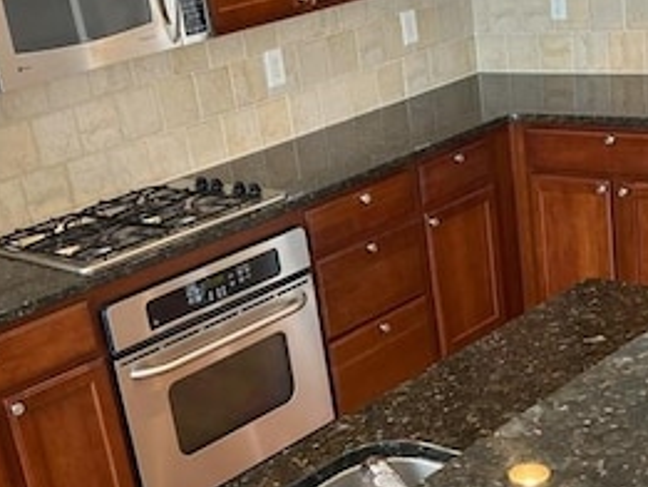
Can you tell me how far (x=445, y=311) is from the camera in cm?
374

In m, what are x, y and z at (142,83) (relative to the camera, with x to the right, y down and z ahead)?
(-0.52, -0.46, 3.45)

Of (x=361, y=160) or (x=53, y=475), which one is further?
(x=361, y=160)

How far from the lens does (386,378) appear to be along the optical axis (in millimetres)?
3550

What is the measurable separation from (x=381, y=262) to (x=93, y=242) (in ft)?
2.98

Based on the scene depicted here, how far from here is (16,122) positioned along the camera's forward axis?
10.4 feet

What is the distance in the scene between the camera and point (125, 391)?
9.14ft

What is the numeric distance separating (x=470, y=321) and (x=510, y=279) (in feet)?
0.75

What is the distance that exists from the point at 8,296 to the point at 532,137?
1.85 metres

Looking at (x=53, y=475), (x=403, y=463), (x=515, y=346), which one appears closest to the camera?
(x=403, y=463)

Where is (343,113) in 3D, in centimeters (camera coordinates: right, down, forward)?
(7, -44, 406)

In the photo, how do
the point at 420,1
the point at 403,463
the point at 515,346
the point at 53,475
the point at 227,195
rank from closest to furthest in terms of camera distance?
1. the point at 403,463
2. the point at 515,346
3. the point at 53,475
4. the point at 227,195
5. the point at 420,1

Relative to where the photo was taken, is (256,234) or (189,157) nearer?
(256,234)

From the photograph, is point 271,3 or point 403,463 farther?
point 271,3

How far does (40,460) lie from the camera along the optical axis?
2663mm

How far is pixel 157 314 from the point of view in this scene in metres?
2.82

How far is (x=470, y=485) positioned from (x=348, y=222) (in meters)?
2.09

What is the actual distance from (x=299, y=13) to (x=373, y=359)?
1026 millimetres

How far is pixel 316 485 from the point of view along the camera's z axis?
1.58 m

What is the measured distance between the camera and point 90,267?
8.97 feet

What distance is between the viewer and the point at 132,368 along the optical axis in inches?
110

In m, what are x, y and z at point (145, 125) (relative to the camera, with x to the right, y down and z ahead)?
(-0.52, -0.34, 3.47)

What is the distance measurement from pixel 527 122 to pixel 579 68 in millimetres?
548
